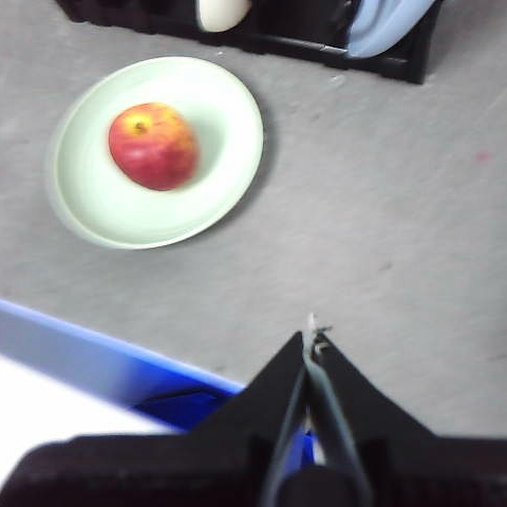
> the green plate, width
202 millimeters
